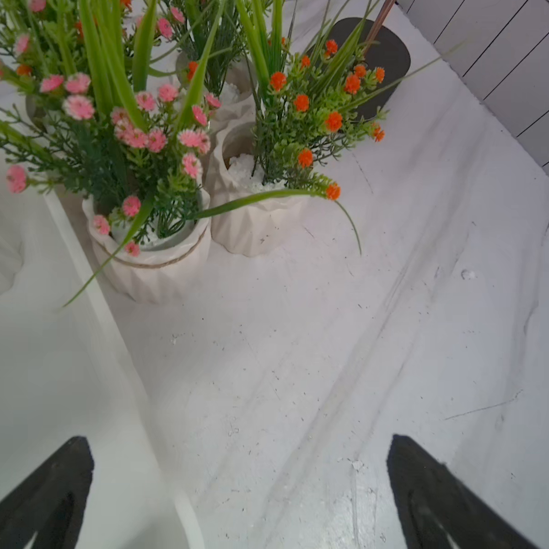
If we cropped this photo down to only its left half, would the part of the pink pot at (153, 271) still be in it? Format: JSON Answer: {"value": "yes"}
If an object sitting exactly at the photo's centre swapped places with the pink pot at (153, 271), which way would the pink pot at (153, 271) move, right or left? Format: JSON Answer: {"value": "right"}
